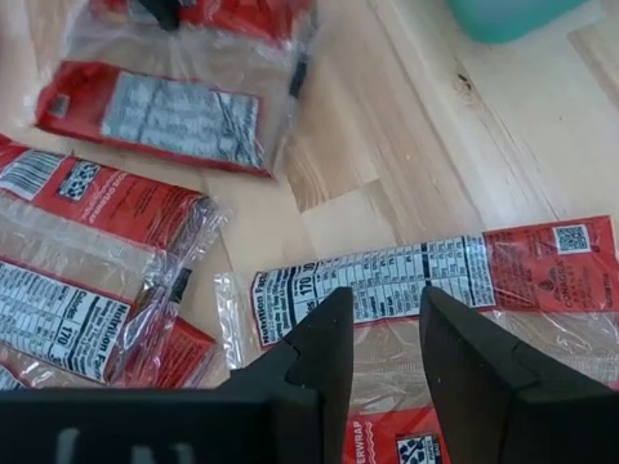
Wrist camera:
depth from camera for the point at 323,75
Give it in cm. 23.0 cm, roughly.
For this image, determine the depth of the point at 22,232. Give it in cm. Maybe 21.6 cm.
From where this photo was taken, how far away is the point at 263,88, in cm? I'd say 22.0 cm.
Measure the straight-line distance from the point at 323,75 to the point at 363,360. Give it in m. Looks like 0.150 m.
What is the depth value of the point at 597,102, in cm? Roughly 17.8 cm.
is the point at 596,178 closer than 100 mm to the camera no
